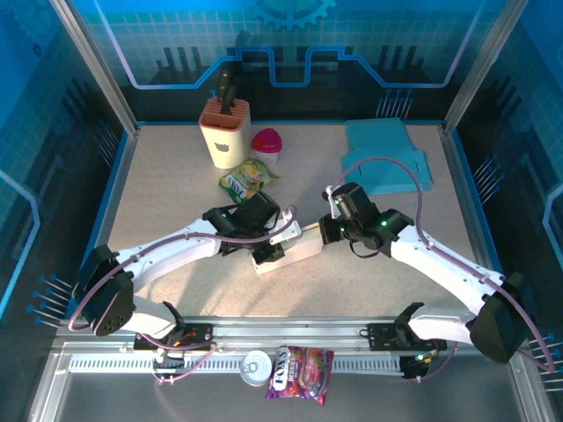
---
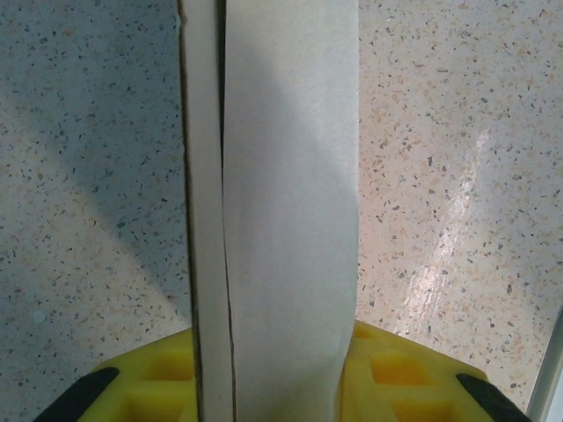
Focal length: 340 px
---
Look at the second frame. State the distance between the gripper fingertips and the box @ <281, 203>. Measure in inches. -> Approximately 1.8 in
